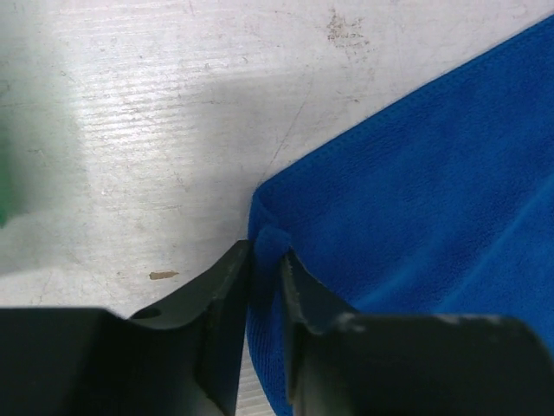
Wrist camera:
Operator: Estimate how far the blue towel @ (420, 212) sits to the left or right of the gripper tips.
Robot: right 7.6 cm
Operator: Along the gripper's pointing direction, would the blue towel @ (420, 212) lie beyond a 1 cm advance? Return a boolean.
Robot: true
